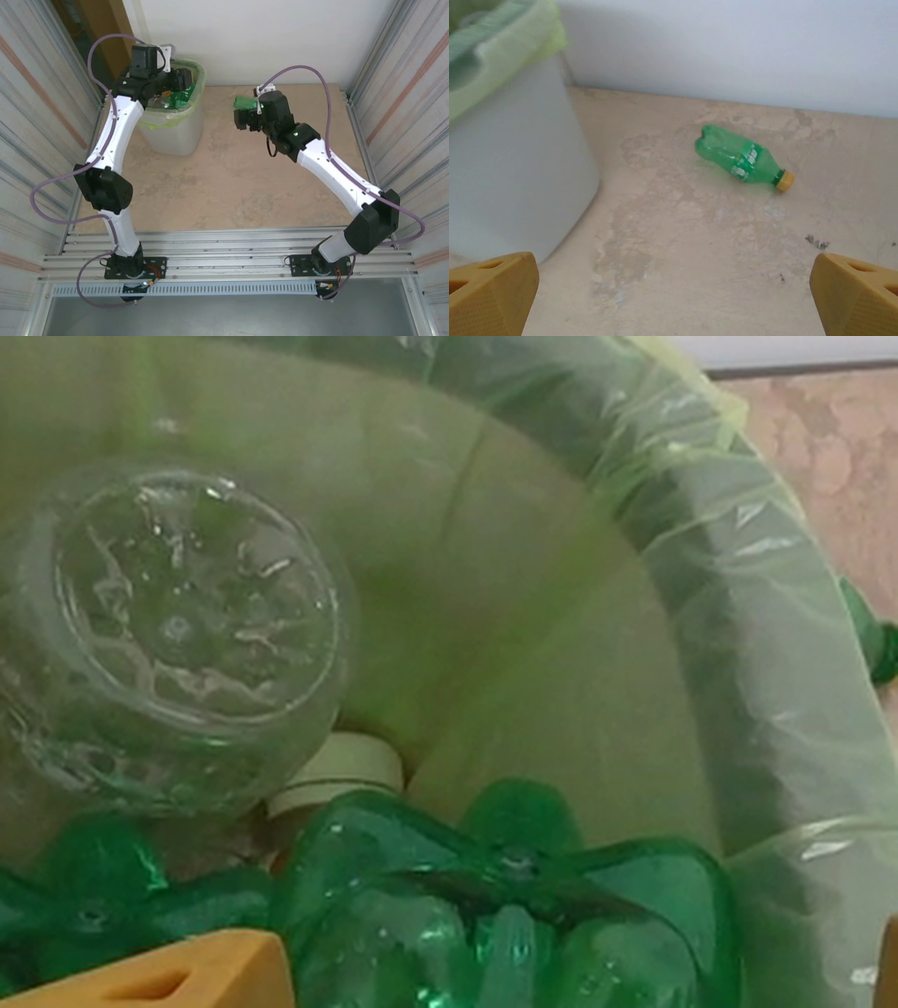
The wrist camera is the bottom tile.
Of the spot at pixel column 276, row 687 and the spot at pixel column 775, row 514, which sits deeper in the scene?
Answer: the spot at pixel column 276, row 687
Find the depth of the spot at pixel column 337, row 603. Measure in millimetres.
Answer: 190 mm
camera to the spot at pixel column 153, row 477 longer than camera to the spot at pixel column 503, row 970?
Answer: yes
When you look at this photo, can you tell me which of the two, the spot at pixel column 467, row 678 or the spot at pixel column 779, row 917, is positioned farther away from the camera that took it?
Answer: the spot at pixel column 467, row 678
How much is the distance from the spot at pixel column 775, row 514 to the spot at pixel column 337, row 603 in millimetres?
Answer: 77 mm
